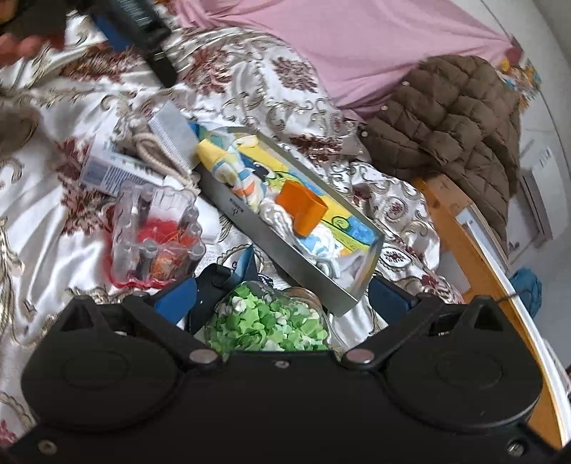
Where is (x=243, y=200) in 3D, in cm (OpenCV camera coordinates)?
(-5.1, -2.3, 31.3)

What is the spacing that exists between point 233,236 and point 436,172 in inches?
29.82

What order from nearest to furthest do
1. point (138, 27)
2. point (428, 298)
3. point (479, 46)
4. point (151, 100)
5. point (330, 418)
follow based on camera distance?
point (330, 418), point (428, 298), point (138, 27), point (151, 100), point (479, 46)

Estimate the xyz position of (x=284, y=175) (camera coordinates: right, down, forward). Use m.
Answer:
(-0.003, -0.090, 0.524)

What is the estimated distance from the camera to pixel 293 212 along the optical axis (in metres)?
0.351

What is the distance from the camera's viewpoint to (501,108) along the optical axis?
2.098 ft

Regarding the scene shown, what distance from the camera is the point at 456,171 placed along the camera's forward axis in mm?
708

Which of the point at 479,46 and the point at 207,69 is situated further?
the point at 479,46

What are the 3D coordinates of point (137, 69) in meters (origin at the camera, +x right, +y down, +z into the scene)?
(-0.314, -0.318, 0.428)

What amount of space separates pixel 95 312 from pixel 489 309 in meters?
0.136

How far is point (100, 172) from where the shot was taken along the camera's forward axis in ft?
0.857

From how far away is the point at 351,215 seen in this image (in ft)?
1.714

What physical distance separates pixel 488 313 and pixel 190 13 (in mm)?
1150

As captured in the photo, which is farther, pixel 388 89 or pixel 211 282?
pixel 388 89

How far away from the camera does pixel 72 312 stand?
0.064 metres

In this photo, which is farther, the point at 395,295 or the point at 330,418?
the point at 395,295

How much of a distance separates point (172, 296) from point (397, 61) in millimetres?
1338

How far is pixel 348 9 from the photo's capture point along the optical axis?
91.4 cm

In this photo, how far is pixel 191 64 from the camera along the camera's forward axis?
1.886ft

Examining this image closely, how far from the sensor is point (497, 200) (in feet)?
2.268

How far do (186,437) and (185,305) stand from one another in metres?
0.085

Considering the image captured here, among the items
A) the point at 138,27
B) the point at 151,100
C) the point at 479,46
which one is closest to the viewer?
the point at 138,27

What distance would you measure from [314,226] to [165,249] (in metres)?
0.186
